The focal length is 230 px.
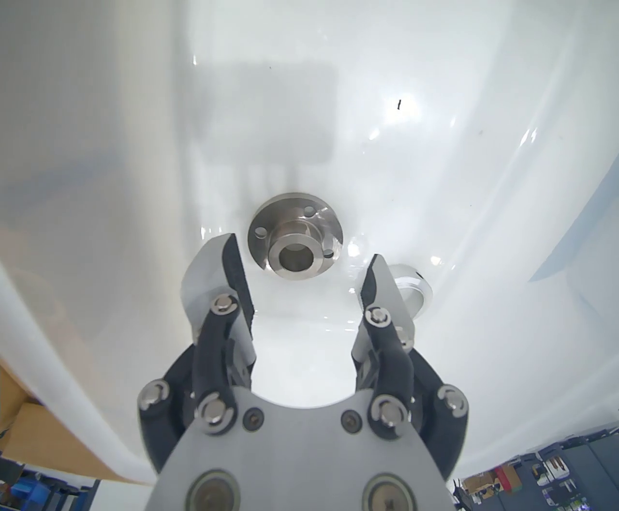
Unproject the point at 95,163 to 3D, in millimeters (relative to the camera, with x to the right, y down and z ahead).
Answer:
(-89, -41, 95)

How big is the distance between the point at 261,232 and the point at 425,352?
200 mm

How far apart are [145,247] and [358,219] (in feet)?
0.429

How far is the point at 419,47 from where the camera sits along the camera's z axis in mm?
94

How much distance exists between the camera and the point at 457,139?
0.116 meters

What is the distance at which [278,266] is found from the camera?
0.402 ft

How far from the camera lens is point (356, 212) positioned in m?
0.136

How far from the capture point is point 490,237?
0.151m

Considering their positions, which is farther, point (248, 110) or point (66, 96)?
point (248, 110)

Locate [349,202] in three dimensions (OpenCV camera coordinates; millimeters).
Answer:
(27, -33, 133)

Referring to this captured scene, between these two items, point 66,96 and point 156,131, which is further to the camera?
point 156,131

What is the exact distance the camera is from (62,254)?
84 mm

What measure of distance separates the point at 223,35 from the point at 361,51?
0.058 m

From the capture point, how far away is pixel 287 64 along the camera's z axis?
0.096 metres

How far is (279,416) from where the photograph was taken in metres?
0.059

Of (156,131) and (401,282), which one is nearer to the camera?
(156,131)

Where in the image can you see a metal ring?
(415, 290)

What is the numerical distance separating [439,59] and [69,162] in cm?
16.0

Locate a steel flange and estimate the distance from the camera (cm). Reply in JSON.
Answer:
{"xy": [295, 238], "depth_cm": 11.6}
